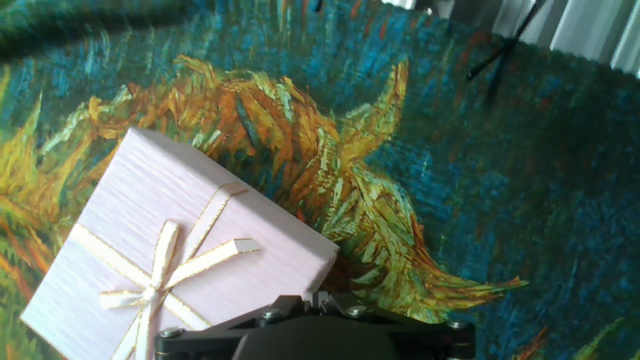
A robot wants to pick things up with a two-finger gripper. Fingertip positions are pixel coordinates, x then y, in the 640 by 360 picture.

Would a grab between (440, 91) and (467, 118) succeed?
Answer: No

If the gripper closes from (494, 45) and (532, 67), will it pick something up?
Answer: No

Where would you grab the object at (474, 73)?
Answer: [[466, 55], [495, 82]]

